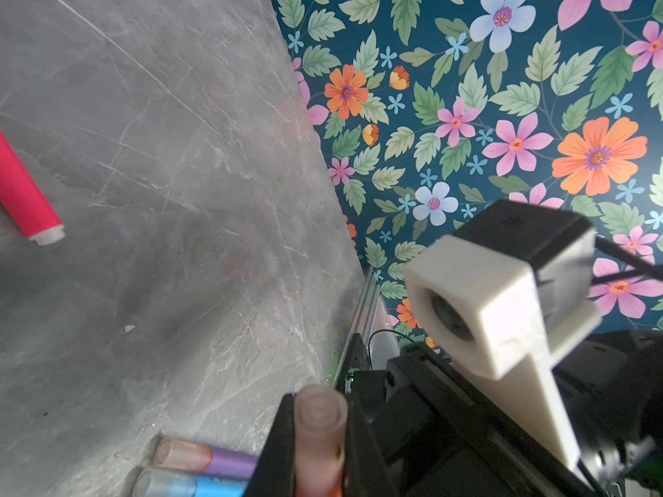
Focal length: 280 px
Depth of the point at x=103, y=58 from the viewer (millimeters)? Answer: 196 millimeters
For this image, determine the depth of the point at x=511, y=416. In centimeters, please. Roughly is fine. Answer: 11 centimeters
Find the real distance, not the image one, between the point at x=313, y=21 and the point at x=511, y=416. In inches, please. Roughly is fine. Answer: 25 inches
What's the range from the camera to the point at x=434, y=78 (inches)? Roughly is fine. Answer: 20 inches
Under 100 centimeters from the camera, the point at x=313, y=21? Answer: yep
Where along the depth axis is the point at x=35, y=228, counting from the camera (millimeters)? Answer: 135 millimeters
